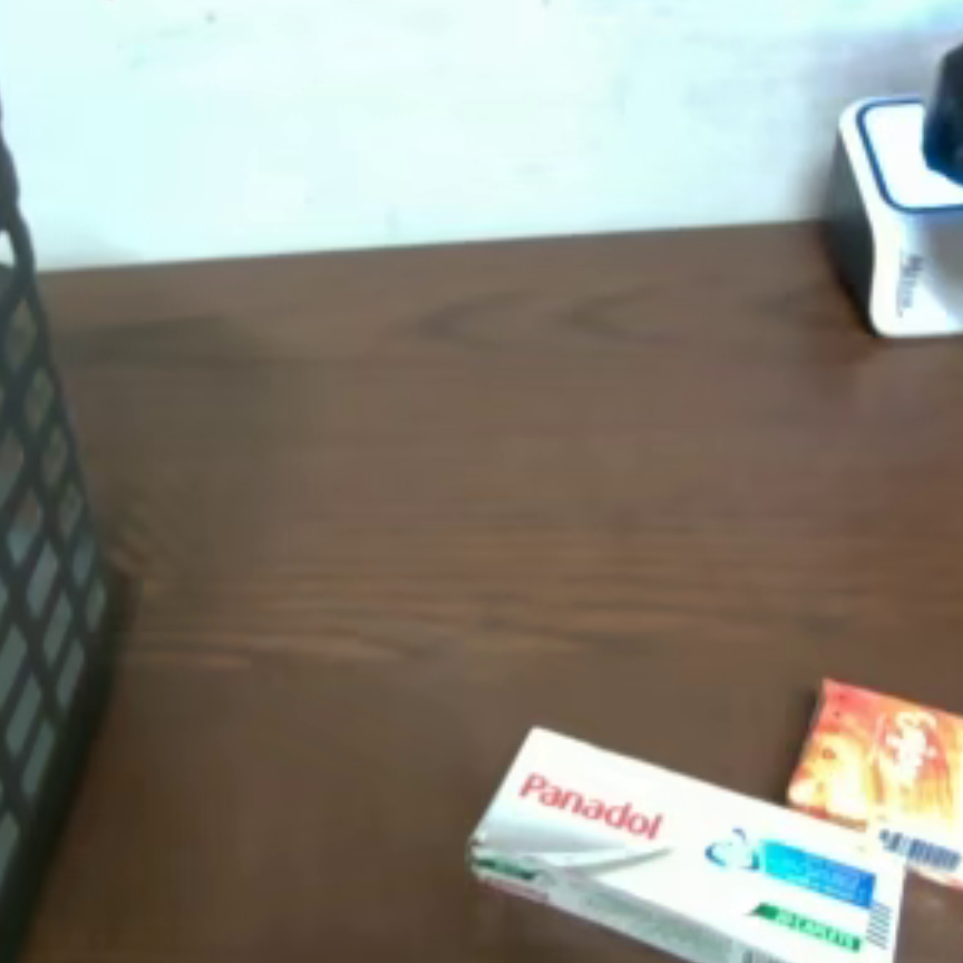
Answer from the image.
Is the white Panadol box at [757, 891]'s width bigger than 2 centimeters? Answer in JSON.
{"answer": true}

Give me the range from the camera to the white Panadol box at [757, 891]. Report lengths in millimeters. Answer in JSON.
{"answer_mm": 327}

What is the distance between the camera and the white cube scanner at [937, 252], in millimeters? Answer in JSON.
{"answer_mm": 536}

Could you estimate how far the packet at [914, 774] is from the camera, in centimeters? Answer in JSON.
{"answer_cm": 34.9}

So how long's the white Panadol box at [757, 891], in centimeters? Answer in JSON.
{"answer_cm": 12.6}

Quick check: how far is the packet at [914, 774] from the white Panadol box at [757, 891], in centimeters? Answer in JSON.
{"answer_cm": 6.8}

